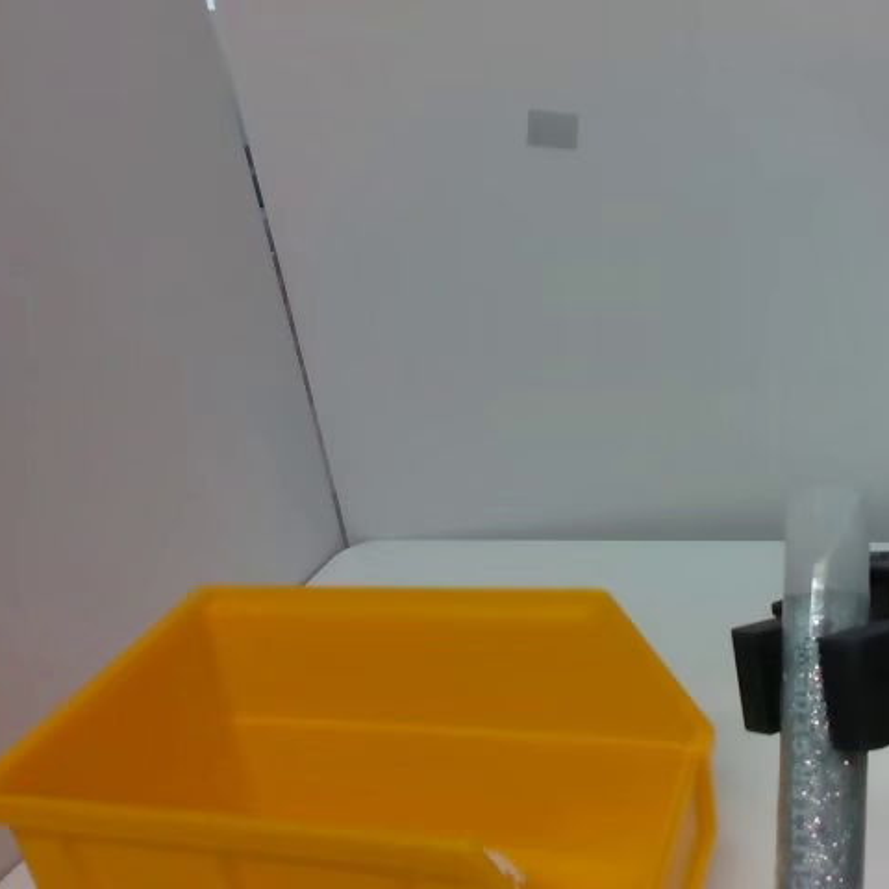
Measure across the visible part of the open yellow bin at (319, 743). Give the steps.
Actual size ≈ 24.4 cm
Opposite edges: (25, 738), (713, 738)
Size in pixels = 713 − 25 = 688 px
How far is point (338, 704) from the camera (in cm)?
46.5
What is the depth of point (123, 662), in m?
0.435
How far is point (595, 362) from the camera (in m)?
0.702
